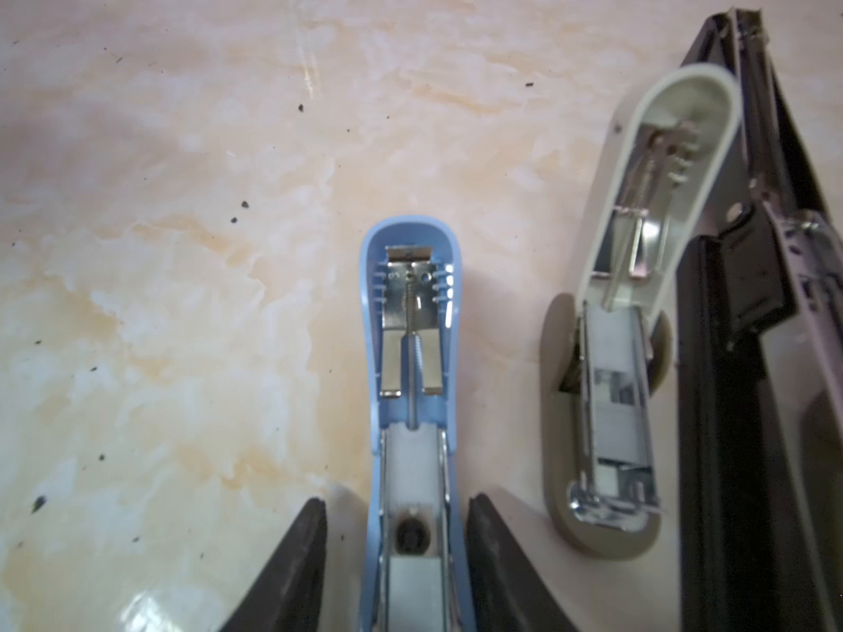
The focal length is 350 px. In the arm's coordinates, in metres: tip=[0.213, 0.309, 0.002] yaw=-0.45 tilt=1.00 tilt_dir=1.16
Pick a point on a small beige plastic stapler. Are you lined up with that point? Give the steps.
Small beige plastic stapler: pixel (613, 350)
Where the gripper would land if it went straight down: (390, 518)
Gap right in the picture ≈ 0.062 m
Gap up in the picture ≈ 0.037 m
Picture right, in the arm's axes = (cos(yaw), sin(yaw)) = (cos(-0.45), sin(-0.45)) = (0.900, -0.435)
Picture up, in the arm's axes = (-sin(yaw), cos(yaw)) = (0.435, 0.900)
Move = gap right × picture right + gap up × picture up = 0.062 × (0.900, -0.435) + 0.037 × (0.435, 0.900) = (0.072, 0.006) m
Target = tip + move = (0.213, 0.309) + (0.072, 0.006) = (0.285, 0.315) m
Length of the move = √(0.072² + 0.006²) = 0.072 m
Lined up (within 0.02 m)? 0.072 ≥ 0.02, so no
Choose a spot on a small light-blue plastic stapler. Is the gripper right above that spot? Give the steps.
Small light-blue plastic stapler: pixel (408, 329)
Where the gripper would land if it went straight down: (390, 518)
Gap right in the picture ≈ 0.006 m
Gap up in the picture ≈ 0.046 m
Picture right, in the arm's axes = (cos(yaw), sin(yaw)) = (cos(-0.45), sin(-0.45)) = (0.900, -0.435)
Picture up, in the arm's axes = (-sin(yaw), cos(yaw)) = (0.435, 0.900)
Move = gap right × picture right + gap up × picture up = 0.006 × (0.900, -0.435) + 0.046 × (0.435, 0.900) = (0.025, 0.039) m
Target = tip + move = (0.213, 0.309) + (0.025, 0.039) = (0.238, 0.348) m
Length of the move = √(0.025² + 0.039²) = 0.046 m
Lined up (within 0.02 m)? 0.046 ≥ 0.02, so no
